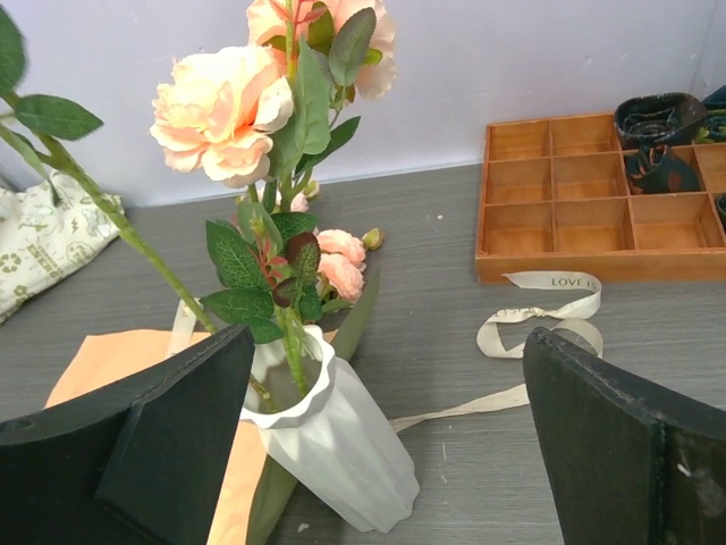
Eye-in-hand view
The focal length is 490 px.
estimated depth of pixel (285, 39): 239 millimetres.
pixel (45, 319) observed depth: 778 millimetres.
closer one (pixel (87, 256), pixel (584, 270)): Pixel (584, 270).
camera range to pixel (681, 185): 535 millimetres.
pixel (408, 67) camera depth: 663 millimetres.
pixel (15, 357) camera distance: 741 millimetres.
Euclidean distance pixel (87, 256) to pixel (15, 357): 184 millimetres.
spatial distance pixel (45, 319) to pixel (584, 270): 776 millimetres.
